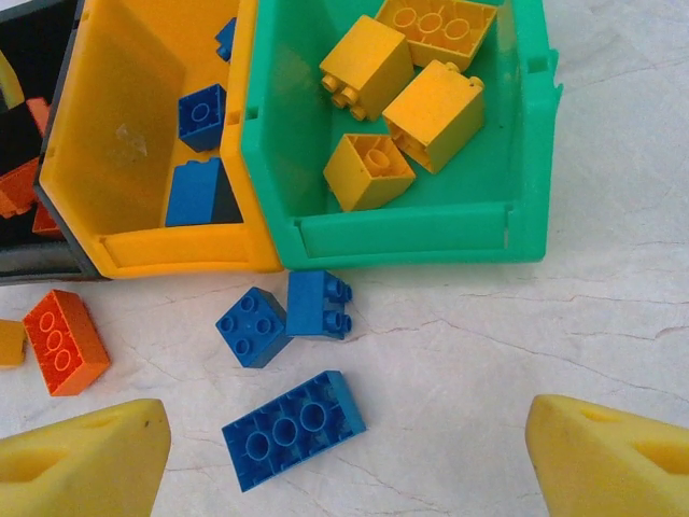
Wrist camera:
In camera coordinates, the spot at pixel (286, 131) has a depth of 199mm.
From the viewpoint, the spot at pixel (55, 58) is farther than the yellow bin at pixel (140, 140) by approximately 45mm.
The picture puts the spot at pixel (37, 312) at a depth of 281mm.
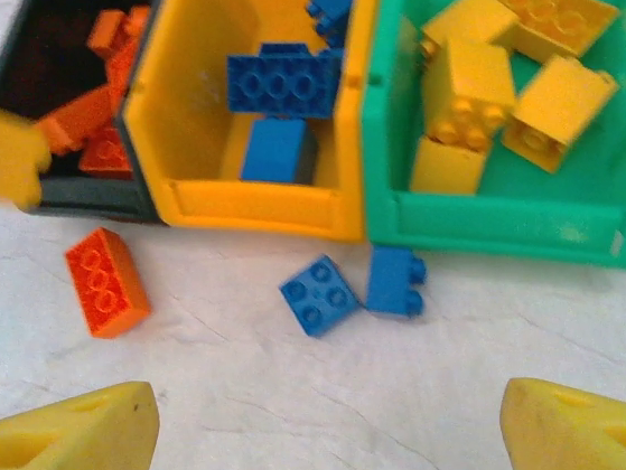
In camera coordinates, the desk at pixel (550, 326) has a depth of 206mm.
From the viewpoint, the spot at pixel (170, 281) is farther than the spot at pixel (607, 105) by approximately 61mm.
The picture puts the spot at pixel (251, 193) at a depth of 226mm.
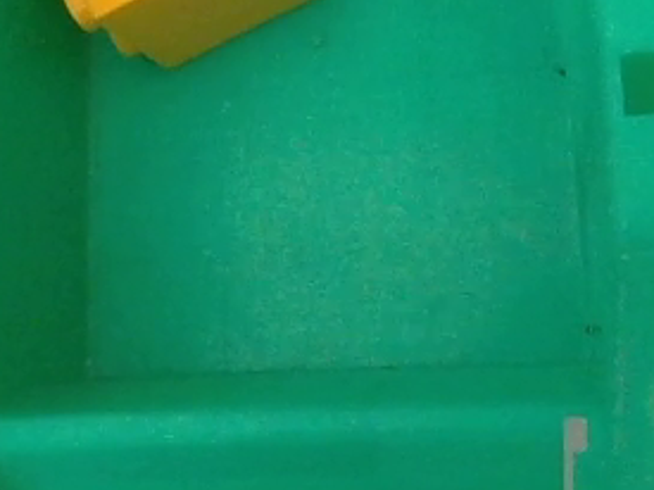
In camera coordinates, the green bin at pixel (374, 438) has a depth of 134mm.
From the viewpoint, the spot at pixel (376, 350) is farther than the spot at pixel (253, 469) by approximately 35mm.
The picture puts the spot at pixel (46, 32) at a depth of 182mm.
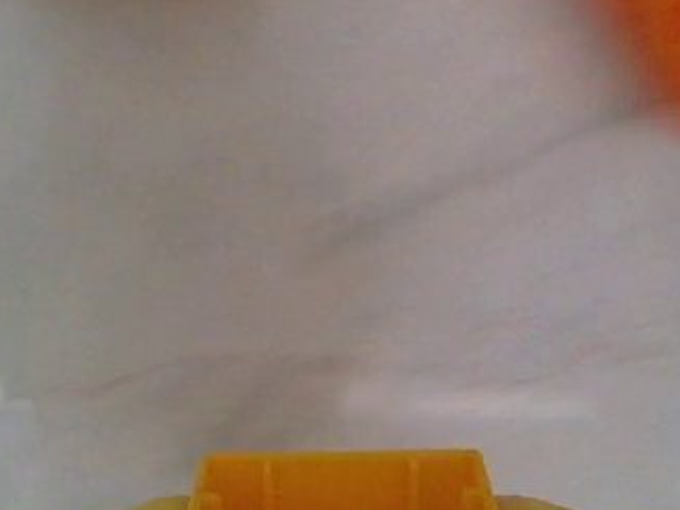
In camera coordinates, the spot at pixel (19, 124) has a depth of 107mm.
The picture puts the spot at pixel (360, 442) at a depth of 131mm.
